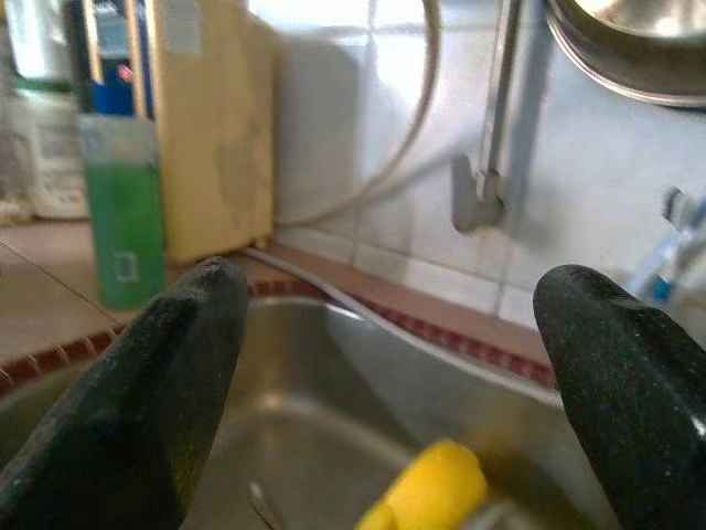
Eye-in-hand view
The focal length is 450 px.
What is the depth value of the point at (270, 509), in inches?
around 16.2 in
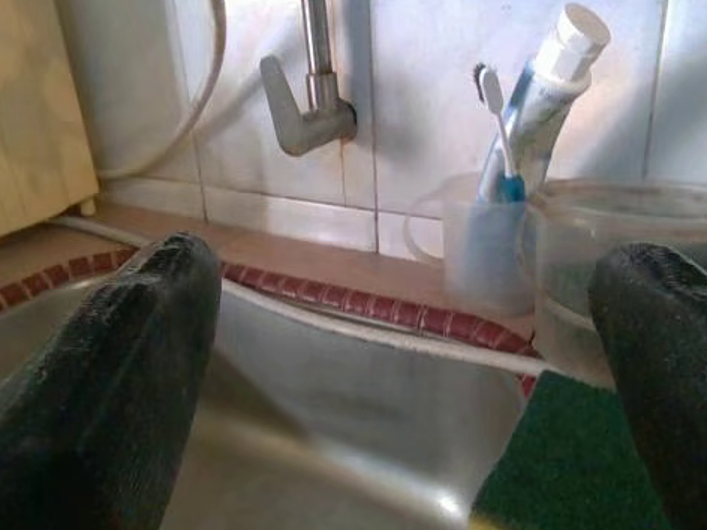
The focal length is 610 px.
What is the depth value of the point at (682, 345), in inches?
around 2.9 in
